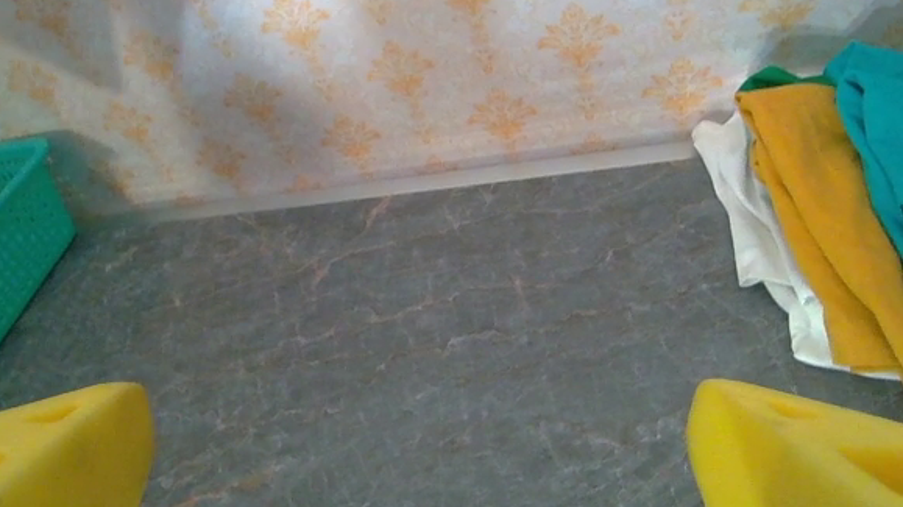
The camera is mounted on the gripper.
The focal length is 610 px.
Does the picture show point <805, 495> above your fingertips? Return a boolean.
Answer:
False.
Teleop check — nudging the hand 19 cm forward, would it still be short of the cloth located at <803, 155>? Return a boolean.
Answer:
true
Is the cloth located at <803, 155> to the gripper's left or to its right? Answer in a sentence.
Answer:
To line up with the cloth located at <803, 155>, the gripper must shift right.
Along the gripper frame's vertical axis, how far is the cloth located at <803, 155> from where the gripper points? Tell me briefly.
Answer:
The gripper should go 6.9 cm down.
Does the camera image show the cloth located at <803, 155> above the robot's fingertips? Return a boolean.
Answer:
True.
